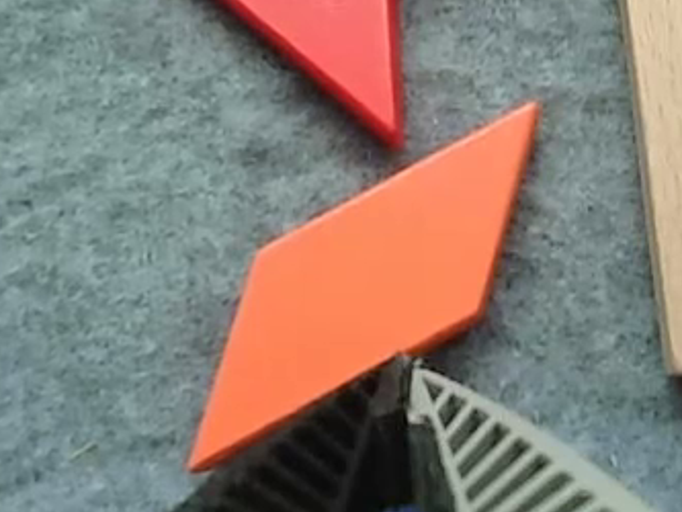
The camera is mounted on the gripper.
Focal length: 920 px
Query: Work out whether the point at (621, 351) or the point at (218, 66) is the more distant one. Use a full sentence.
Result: Of the pair the point at (621, 351) and the point at (218, 66), the one farther out is the point at (218, 66).
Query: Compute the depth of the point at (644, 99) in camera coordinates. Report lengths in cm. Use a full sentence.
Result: In this image, the depth of the point at (644, 99) is roughly 13.9 centimetres.
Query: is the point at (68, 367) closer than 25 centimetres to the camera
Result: yes
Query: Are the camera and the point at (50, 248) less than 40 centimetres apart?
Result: yes
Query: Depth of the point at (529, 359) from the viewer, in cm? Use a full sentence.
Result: From where the picture was taken, the point at (529, 359) is about 14.0 centimetres away.
